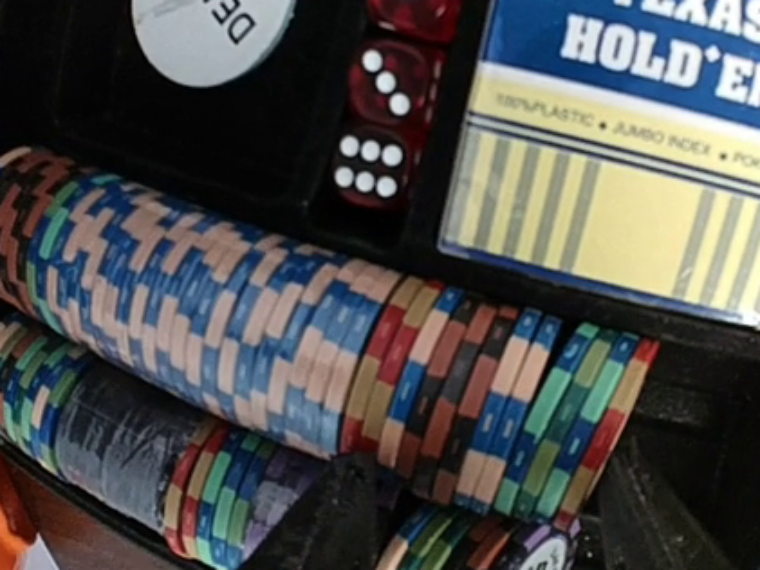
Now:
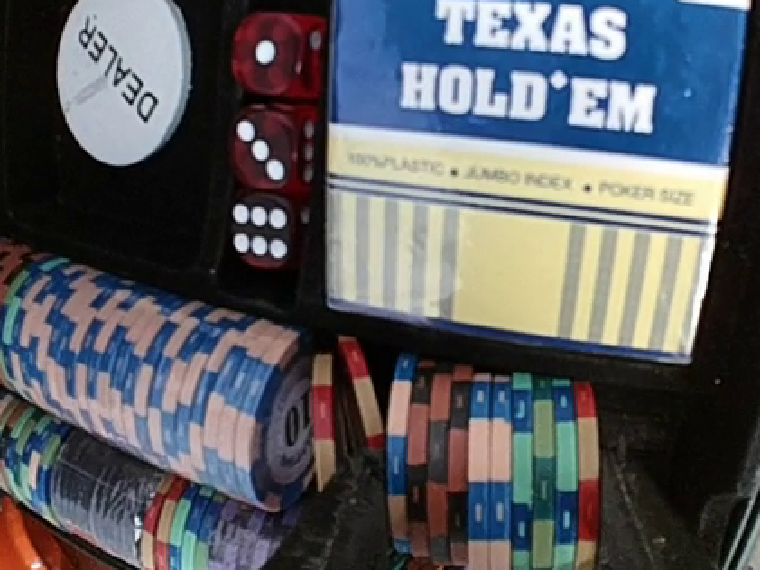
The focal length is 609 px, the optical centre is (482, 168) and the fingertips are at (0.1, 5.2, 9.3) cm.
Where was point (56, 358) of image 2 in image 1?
[110, 276]
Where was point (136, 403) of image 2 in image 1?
[208, 332]
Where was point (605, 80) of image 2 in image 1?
[752, 60]
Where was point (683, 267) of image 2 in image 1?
out of view
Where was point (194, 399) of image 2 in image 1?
[284, 332]
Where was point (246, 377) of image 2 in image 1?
[350, 312]
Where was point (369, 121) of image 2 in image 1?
[525, 65]
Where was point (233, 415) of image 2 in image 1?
[332, 352]
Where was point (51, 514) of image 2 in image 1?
[51, 460]
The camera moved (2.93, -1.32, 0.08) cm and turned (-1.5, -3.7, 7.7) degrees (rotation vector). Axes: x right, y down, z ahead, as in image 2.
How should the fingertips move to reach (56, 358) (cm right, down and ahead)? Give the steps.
In image 1: (110, 276)
Lens distortion: too large to triangulate
Depth by eye ≈ 10.2 cm
Right of the camera ≈ -8.9 cm
Down from the camera ≈ 4.0 cm
Offset = (right, down, depth) - fingertips = (-8.9, 4.0, 10.2) - (0.1, 5.2, 9.3) = (-9.0, -1.2, 0.9) cm
Between the fingers? no
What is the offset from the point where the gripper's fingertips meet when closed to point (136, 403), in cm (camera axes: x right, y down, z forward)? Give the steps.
In image 1: (208, 332)
Lens distortion: too large to triangulate
Depth by eye ≈ 9.8 cm
Right of the camera ≈ -6.6 cm
Down from the camera ≈ 4.5 cm
Offset = (right, down, depth) - fingertips = (-6.6, 4.5, 9.8) - (0.1, 5.2, 9.3) = (-6.7, -0.7, 0.5) cm
Between the fingers? no
